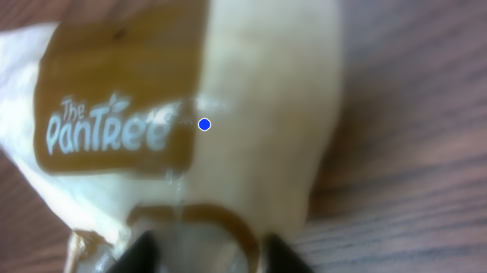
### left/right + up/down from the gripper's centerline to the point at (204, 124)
Left: 4 mm, up: 46 mm

